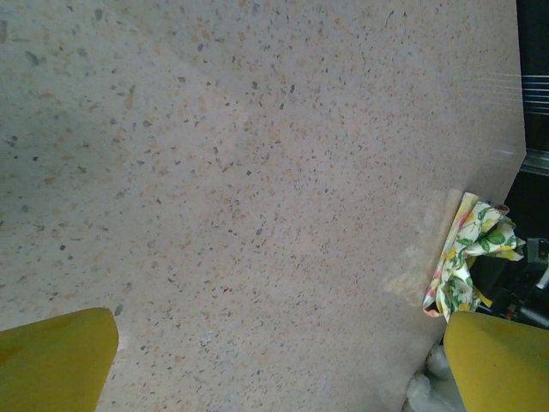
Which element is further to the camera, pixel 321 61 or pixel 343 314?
pixel 343 314

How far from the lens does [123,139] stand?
130mm

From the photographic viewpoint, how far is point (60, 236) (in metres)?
0.125

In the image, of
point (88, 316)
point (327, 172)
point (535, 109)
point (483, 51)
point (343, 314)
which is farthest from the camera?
point (535, 109)

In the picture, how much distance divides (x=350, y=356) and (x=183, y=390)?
8.82 inches

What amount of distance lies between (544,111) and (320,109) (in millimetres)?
558

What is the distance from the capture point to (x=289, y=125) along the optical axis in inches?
7.48

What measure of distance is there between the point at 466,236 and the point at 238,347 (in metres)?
0.366

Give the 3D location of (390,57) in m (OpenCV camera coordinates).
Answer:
(0.084, -0.107, 0.238)

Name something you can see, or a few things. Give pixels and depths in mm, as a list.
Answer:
- yellow skirt (467,257): 465 mm

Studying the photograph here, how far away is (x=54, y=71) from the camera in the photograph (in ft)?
0.356

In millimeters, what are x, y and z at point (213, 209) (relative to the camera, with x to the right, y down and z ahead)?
(-31, 2, 171)

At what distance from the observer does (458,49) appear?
1.018 feet

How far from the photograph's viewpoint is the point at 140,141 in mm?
135

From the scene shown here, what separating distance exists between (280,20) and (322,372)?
1.011 ft

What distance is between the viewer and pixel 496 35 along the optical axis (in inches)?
14.40

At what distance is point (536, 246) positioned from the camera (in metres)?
0.476

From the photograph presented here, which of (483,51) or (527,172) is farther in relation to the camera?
(527,172)
